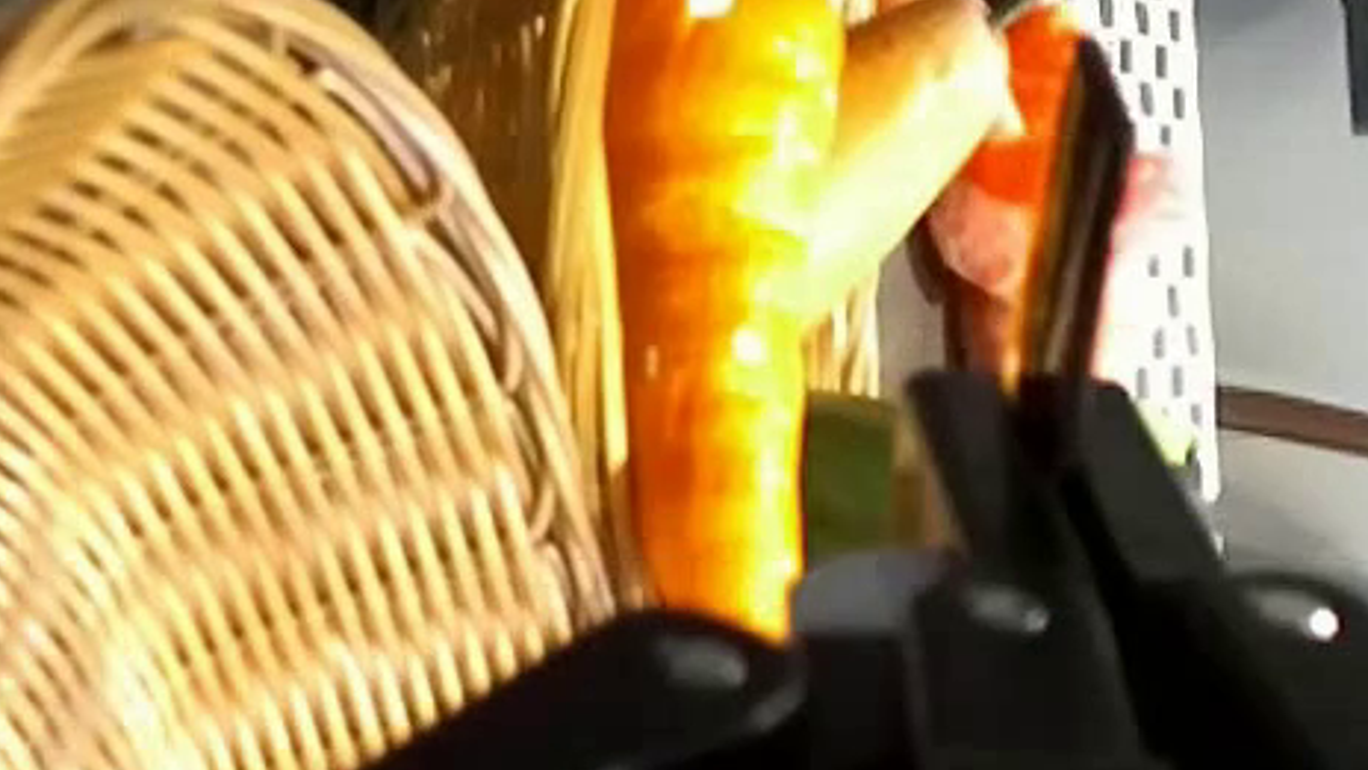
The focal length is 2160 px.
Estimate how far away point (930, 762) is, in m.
0.11
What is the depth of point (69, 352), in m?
0.26
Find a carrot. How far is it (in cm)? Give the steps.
Location: (726, 25)
Edges: (618, 265), (800, 280)
Size in pixels = sqrt((800 - 618)**2 + (280 - 265)**2) = 183 px
True size ~ 2.7 cm
Depth = focal length * true size / size in pixels = 2160 * 2.7 / 183 = 31.9 cm
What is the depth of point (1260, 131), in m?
3.33
